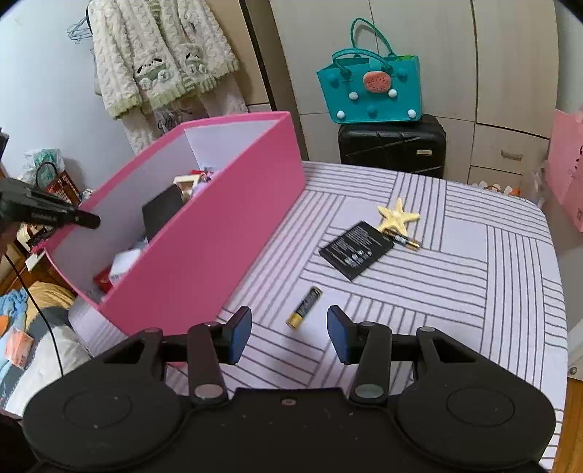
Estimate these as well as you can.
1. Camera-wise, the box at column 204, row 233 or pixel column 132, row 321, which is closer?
pixel column 132, row 321
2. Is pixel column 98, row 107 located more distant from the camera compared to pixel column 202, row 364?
Yes.
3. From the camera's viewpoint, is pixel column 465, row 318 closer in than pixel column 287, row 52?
Yes.
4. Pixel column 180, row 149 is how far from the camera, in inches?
15.8
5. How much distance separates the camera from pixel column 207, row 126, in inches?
14.6
